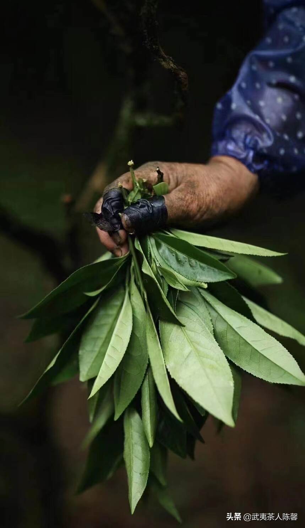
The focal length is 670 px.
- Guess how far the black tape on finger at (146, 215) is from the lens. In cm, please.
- It's 48.7 centimetres away.
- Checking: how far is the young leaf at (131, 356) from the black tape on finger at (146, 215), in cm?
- About 10.4 centimetres, straight-line.
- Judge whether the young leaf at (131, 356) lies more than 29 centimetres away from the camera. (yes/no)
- yes
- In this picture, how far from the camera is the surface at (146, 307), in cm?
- 49.6 centimetres or so.
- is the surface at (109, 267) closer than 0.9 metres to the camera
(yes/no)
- yes
